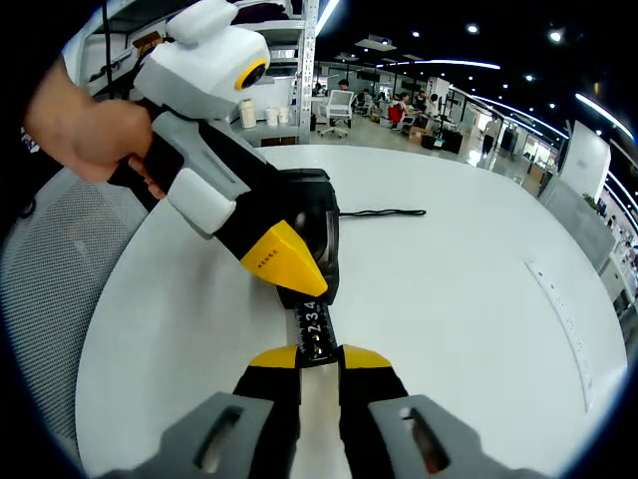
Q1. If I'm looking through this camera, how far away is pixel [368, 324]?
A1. 6.1 inches

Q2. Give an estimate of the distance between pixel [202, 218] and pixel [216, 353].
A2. 4.1 inches

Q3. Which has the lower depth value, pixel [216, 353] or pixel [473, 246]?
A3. pixel [216, 353]

